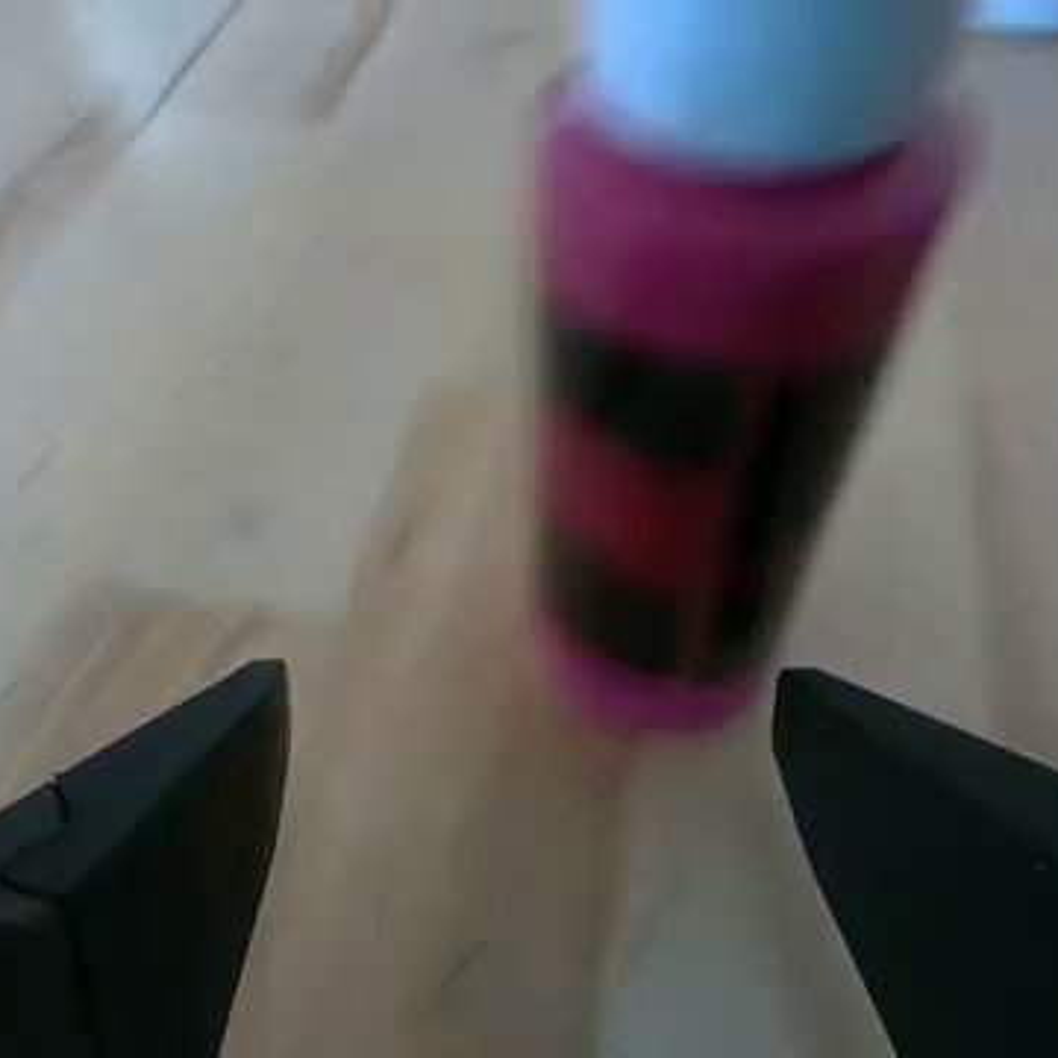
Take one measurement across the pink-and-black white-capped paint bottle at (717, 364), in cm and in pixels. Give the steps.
Real span ~ 3.0 cm
Endpoints: (542, 364), (883, 364)
Apparent span = 883 - 542 = 341 px
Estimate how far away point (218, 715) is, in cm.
9.1
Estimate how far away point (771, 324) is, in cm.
7.3
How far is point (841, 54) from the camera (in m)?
0.062
